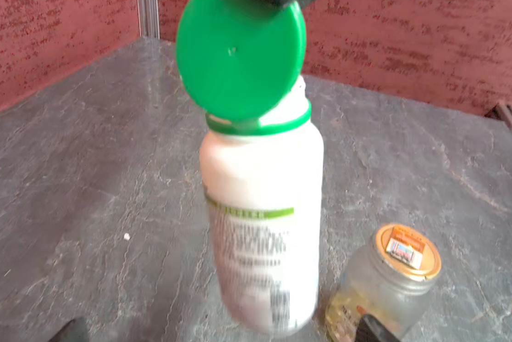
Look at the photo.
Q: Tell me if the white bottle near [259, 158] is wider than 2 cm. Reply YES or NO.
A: YES
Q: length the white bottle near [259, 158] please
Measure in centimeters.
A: 7.9
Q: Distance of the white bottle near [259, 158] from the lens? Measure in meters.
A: 0.101
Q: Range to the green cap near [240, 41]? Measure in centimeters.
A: 9.0
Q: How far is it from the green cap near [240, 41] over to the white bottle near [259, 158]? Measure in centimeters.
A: 3.4
